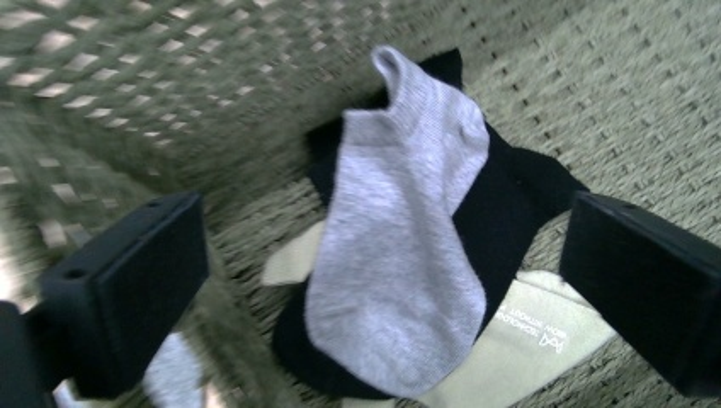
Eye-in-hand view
spatial distance the cream sock at (527, 332) to the black sock at (509, 204): 6cm.
the spot at pixel (233, 99) camera range: 18cm.
the cream sock at (527, 332) depth estimate: 17cm.
